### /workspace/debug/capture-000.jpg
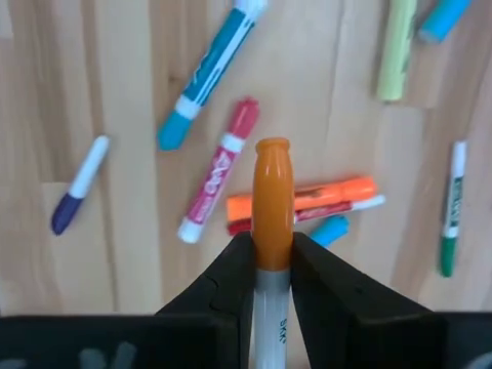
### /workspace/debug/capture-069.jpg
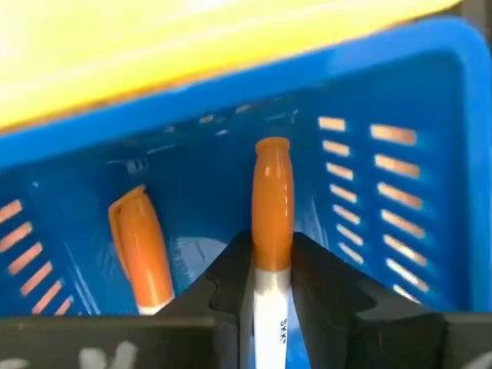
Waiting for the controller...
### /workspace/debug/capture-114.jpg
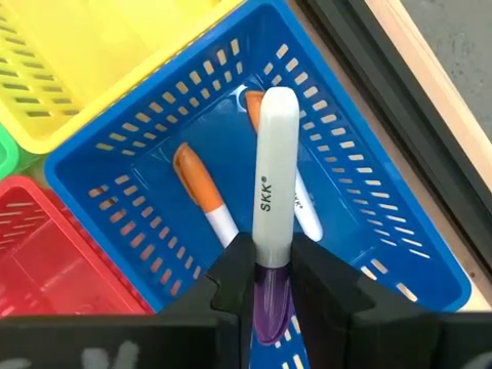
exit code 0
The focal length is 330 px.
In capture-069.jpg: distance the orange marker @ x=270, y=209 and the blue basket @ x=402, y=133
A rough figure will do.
4 centimeters
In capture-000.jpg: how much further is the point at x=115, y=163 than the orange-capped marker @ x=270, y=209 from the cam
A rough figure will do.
16 centimeters
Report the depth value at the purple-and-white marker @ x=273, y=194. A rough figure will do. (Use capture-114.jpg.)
9 centimeters
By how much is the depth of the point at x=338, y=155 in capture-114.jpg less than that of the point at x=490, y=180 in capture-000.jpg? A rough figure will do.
14 centimeters
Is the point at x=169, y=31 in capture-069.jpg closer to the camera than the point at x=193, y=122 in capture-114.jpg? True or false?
true
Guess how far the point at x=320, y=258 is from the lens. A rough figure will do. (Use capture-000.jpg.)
8 centimeters
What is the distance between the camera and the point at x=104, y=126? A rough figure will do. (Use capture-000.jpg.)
24 centimeters
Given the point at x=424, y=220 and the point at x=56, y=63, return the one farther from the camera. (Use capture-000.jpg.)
the point at x=424, y=220
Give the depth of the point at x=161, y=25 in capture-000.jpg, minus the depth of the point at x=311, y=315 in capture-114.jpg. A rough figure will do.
14 centimeters
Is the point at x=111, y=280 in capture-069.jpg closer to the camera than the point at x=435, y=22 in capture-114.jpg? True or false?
true
